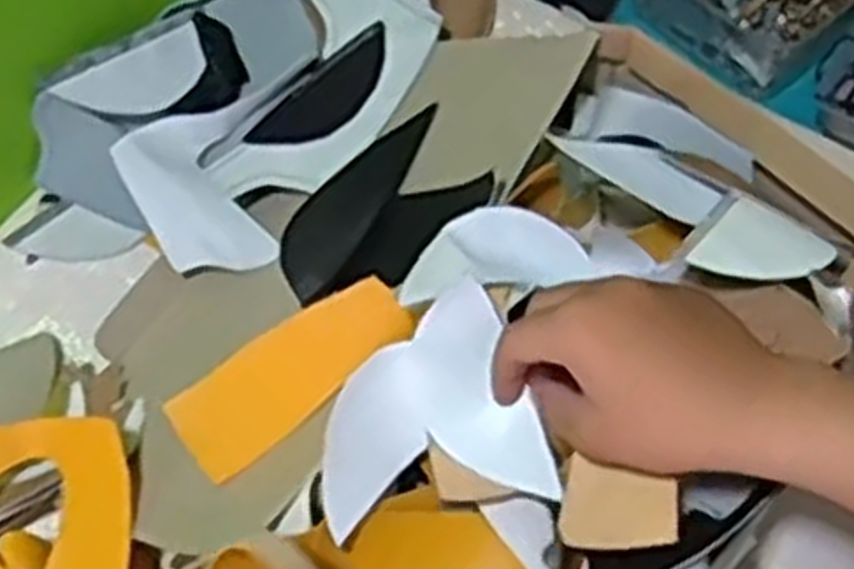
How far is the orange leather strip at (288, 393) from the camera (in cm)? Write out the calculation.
Edges: (186, 450), (395, 297)
True size: about 11.1 cm
Apparent size = sqrt((395 - 186)^2 + (450 - 297)^2) = 259 px
Focal length: about 1240 px
Depth = focal length * true size / apparent size = 1240 * 11.1 / 259 = 53.1 cm
